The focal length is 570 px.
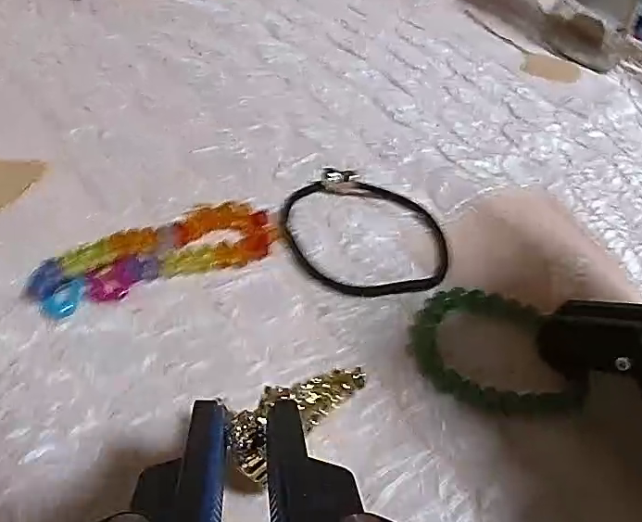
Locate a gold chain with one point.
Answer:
(304, 405)

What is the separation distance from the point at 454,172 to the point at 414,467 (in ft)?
0.486

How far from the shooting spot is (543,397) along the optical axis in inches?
7.47

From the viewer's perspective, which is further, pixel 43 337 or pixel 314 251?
pixel 314 251

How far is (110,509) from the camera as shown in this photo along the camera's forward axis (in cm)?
13.8

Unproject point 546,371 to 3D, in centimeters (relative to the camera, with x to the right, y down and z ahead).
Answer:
(8.4, 4.0, 19.8)

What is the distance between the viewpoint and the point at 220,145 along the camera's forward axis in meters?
0.249

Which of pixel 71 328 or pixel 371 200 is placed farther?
pixel 371 200

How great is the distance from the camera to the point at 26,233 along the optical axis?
19.6 cm

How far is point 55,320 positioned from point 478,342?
5.85 inches

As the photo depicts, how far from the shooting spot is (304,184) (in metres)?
0.242

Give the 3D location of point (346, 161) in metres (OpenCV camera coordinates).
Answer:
(0.012, -0.045, 0.257)

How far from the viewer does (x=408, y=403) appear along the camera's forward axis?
0.180 m

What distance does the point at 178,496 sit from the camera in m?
0.088

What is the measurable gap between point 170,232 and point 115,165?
0.052 m

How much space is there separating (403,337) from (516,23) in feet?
1.166

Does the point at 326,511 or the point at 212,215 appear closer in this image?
the point at 326,511

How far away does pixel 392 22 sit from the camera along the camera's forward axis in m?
0.378
